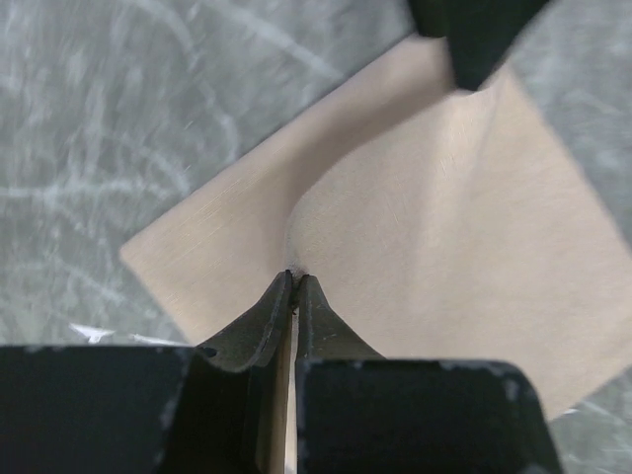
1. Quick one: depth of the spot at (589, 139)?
23.7 cm
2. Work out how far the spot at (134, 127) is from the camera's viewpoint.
22.8 cm
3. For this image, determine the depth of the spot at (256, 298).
23.8 cm
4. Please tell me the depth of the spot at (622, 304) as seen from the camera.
24.6 cm
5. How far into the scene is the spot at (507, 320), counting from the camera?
24.3 cm
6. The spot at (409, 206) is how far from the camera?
22.8 cm
